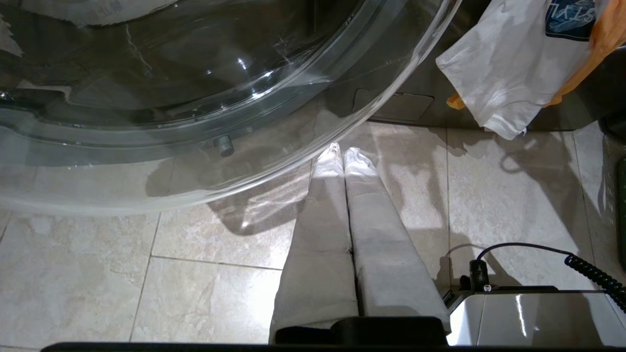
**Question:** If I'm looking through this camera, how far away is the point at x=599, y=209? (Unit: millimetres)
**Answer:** 765 millimetres

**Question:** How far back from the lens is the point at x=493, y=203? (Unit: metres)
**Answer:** 0.769 metres

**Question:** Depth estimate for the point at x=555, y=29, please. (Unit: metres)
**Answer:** 0.461 metres

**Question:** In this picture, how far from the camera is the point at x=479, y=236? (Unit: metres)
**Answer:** 0.744 metres

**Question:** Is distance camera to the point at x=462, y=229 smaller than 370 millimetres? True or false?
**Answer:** False

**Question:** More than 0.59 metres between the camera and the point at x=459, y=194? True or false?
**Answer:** True

